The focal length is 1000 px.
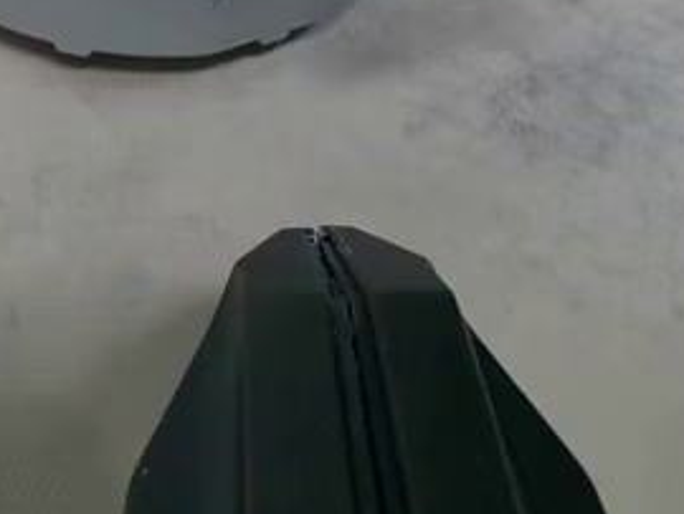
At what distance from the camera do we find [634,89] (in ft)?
0.581

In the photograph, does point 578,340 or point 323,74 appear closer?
point 578,340

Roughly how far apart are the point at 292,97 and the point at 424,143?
0.072 feet

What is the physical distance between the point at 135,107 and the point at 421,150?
0.044 meters

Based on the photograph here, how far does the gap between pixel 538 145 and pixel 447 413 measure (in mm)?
101

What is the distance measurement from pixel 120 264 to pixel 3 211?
1.8 centimetres

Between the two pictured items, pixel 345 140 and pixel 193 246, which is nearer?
pixel 193 246

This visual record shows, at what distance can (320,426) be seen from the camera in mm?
64

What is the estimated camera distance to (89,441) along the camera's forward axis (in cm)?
10.7

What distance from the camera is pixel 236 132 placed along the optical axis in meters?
0.149

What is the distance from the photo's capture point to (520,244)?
0.471 feet

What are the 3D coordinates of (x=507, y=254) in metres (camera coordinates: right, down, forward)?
(0.023, -0.001, 0.142)

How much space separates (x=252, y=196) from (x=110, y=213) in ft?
0.066

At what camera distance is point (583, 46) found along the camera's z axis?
184 millimetres

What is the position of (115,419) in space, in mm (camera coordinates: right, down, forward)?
(-25, 18, 110)

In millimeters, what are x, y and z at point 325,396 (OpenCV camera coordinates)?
(-1, 9, 66)

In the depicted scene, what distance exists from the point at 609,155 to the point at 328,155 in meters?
0.046

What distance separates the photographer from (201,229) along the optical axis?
5.21 inches

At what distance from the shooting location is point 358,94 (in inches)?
6.37

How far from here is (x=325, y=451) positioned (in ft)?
0.206
